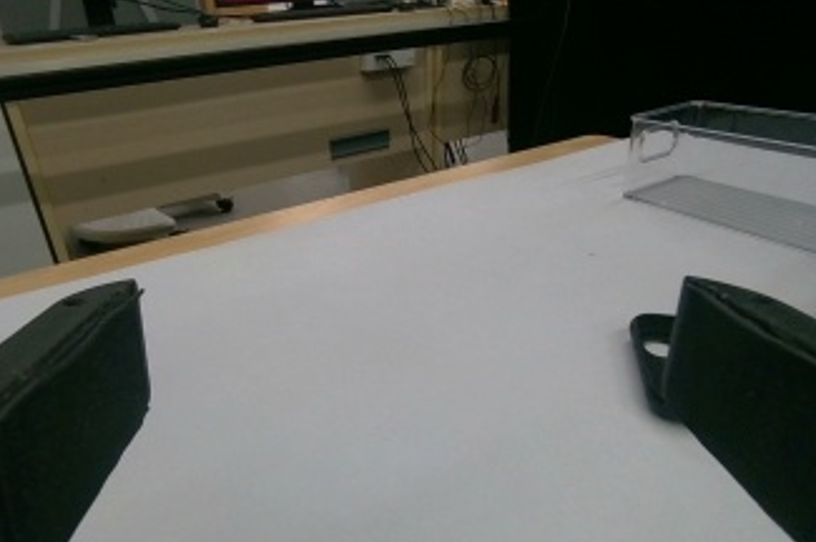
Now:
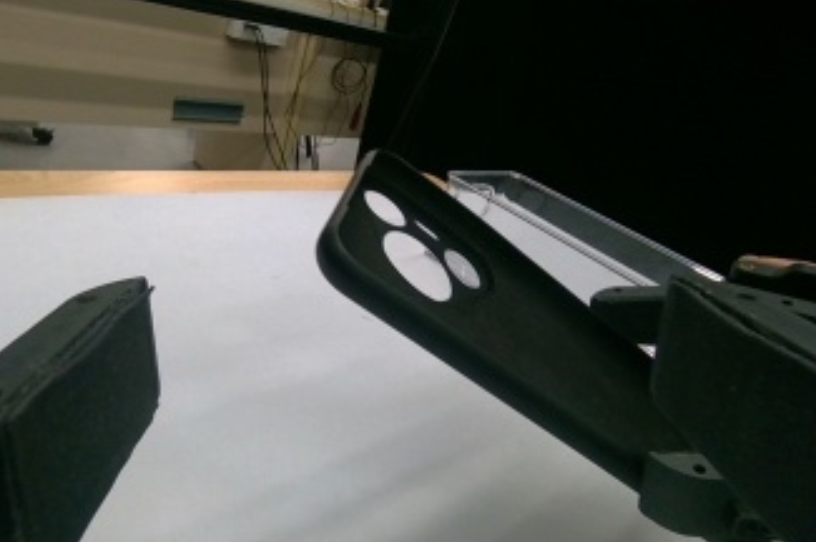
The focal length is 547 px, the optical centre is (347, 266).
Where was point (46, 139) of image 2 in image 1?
[228, 206]
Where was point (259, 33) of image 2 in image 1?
[390, 60]
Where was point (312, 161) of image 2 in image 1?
[462, 163]
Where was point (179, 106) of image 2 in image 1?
[334, 146]
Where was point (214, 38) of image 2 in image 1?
[352, 77]
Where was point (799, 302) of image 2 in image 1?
out of view
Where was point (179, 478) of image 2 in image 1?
[496, 374]
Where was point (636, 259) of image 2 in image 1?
out of view
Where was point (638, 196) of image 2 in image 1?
out of view
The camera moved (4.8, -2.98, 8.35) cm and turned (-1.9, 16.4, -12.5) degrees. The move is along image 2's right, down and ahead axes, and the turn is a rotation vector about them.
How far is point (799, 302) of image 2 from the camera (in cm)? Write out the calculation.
Match in image 1: out of view, so can't triangulate
Depth ≈ 19.6 cm
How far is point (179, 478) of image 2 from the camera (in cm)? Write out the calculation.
Match in image 1: (496, 374)
Lens distortion: small
Corrected for the turn = (496, 374) rotated by (1.9, -16.4, 12.5) degrees = (313, 364)
Shift in x = 313 - 179 = 134 px
Pixels from centre = 313 - 347 = -34 px
Depth = (focal length · move right - pixels from centre · move ahead) / shift = (547 · 4.8 - (-34) · 8.35) / 134 = (2625.6 - (-283.9)) / 134 = 2909.5 / 134 = 21.7 cm
